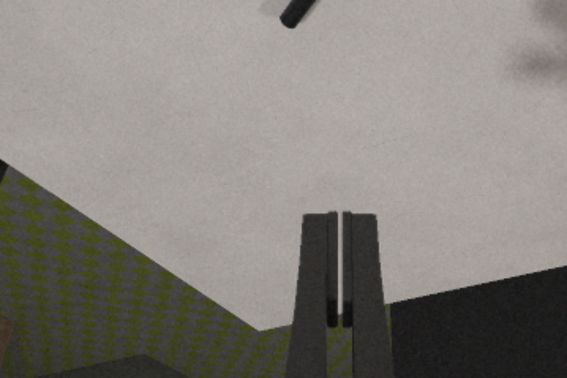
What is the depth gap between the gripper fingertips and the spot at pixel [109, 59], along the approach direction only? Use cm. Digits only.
12.7

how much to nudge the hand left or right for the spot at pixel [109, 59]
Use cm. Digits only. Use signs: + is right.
-9.2

